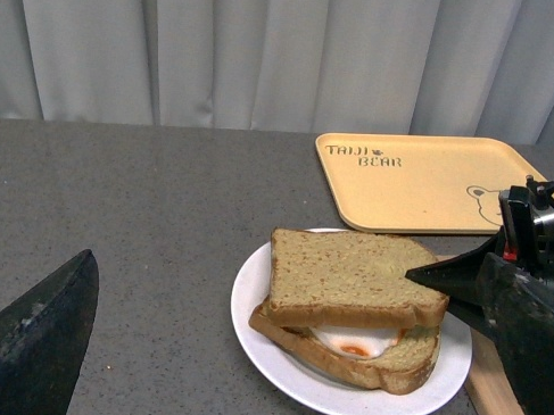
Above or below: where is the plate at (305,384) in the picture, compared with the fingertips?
In the picture, the plate at (305,384) is below the fingertips.
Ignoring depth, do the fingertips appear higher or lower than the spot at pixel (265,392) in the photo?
The fingertips are higher in the photo.
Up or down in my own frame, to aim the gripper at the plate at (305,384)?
It's down.
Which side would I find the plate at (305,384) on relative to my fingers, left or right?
Pretty sure it's right.
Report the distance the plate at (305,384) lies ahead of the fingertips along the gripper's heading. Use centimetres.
Something like 13.6 centimetres.
